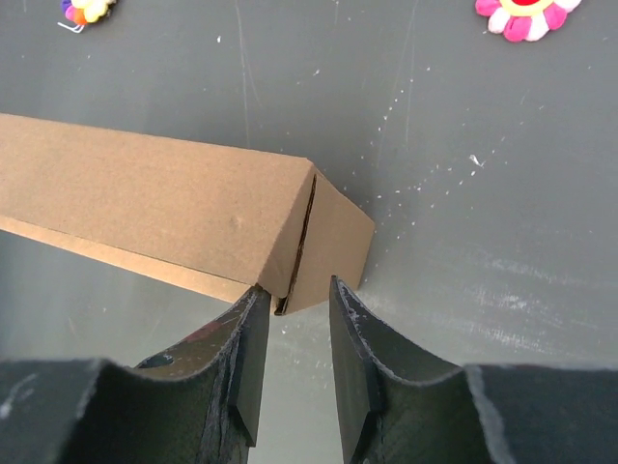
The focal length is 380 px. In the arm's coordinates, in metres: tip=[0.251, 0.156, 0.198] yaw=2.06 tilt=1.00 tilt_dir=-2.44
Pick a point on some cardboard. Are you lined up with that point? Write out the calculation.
Cardboard: at (215, 221)
Where the gripper would land if lowered vertically: (368, 278)
Gap right in the picture ≈ -0.032 m
Gap up in the picture ≈ 0.025 m
Picture right, in the arm's axes = (cos(yaw), sin(yaw)) = (cos(2.06), sin(2.06)) = (-0.470, 0.883)
Picture up, in the arm's axes = (-sin(yaw), cos(yaw)) = (-0.883, -0.470)
Move = gap right × picture right + gap up × picture up = -0.032 × (-0.470, 0.883) + 0.025 × (-0.883, -0.470) = (-0.007, -0.040) m
Target = tip + move = (0.251, 0.156) + (-0.007, -0.040) = (0.244, 0.116) m
Distance to move = √((-0.007)² + (-0.040)²) = 0.041 m
Lined up (within 0.02 m)? 0.041 ≥ 0.02, so no
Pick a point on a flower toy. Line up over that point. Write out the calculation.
Flower toy: at (82, 14)
Where the gripper would land if lowered vertically: (368, 278)
Gap right in the picture ≈ -0.304 m
Gap up in the picture ≈ 0.282 m
Picture right, in the arm's axes = (cos(yaw), sin(yaw)) = (cos(2.06), sin(2.06)) = (-0.470, 0.883)
Picture up, in the arm's axes = (-sin(yaw), cos(yaw)) = (-0.883, -0.470)
Move = gap right × picture right + gap up × picture up = -0.304 × (-0.470, 0.883) + 0.282 × (-0.883, -0.470) = (-0.106, -0.401) m
Target = tip + move = (0.251, 0.156) + (-0.106, -0.401) = (0.145, -0.245) m
Distance to move = √((-0.106)² + (-0.401)²) = 0.415 m
Lined up before the move (within 0.02 m)? 0.415 ≥ 0.02, so no
